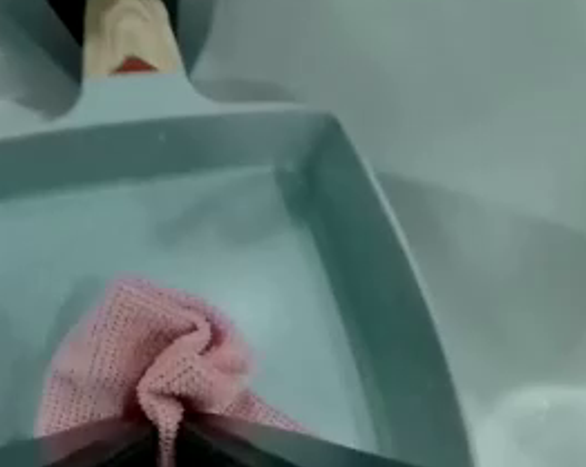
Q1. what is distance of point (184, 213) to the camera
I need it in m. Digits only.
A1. 0.137

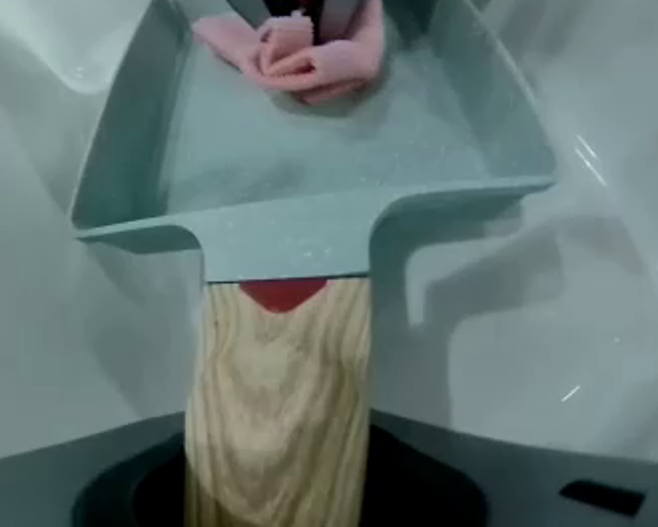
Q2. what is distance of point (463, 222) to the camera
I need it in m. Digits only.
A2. 0.133

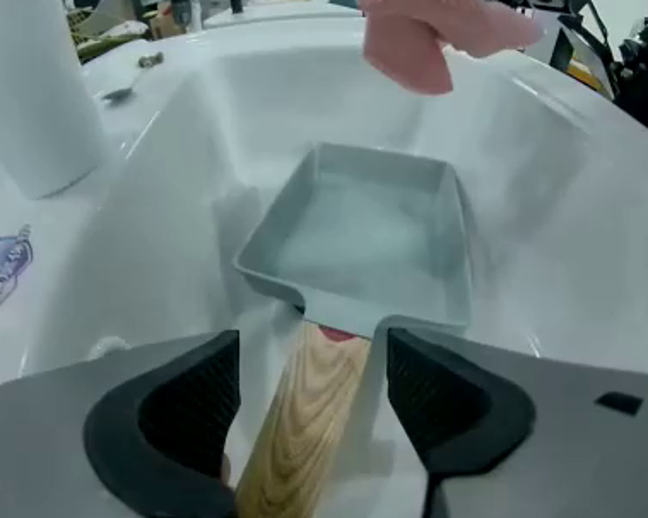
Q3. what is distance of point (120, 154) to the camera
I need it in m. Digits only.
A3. 0.103

